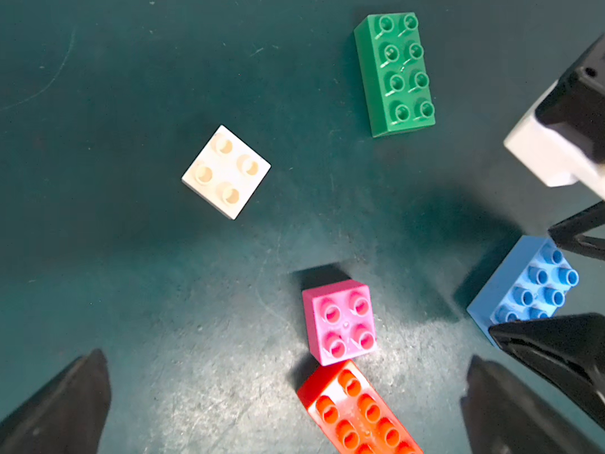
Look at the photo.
Q1. Exceeds 2 centimetres in width: the green brick at column 396, row 73? Reply YES or NO.
A1. YES

Q2. How far does the camera sit from the red brick at column 361, row 433? Reply in plain English.
A2. Looking through the camera, the red brick at column 361, row 433 is about 18.8 centimetres away.

Q3. Can I get the width of the cream brick at column 225, row 171? Reply in plain English.
A3. The real-world width of the cream brick at column 225, row 171 is close to 3.1 centimetres.

Q4. Kindly provide the distance between the pink brick at column 340, row 320 and the red brick at column 361, row 433. Reply in plain English.
A4. A straight line from the pink brick at column 340, row 320 to the red brick at column 361, row 433 would be 5.3 centimetres long.

Q5. How much does the green brick at column 396, row 73 measure along its longest side? Reply in plain English.
A5. The physical length of the green brick at column 396, row 73 comes to roughly 6.4 centimetres.

Q6. How far back from the lens is the green brick at column 396, row 73? Reply in plain English.
A6. Judging by eye, the green brick at column 396, row 73 is 21.1 centimetres from the camera.

